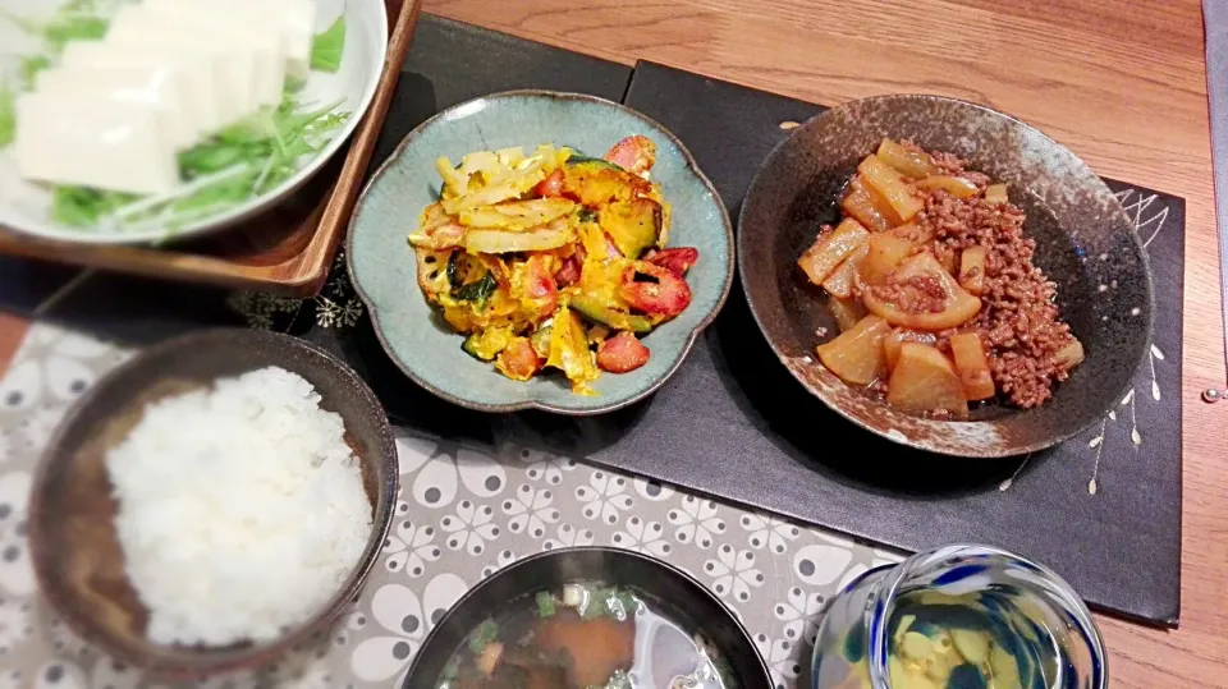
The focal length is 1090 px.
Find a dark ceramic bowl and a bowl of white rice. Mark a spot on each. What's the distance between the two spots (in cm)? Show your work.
Dark ceramic bowl: at (1053, 223), depth ≈ 59.3 cm
Bowl of white rice: at (212, 503), depth ≈ 33.0 cm
Offset in the image plane ≈ 37.9 cm
Depth offset = 59.3 - 33.0 = 26.3 cm
Straight-line distance = √(offset in the image plane² + depth offset²) = √(37.9² + 26.3²) = 46.1 cm
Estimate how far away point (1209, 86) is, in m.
0.691
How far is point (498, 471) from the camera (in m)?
0.509
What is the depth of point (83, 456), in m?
0.313
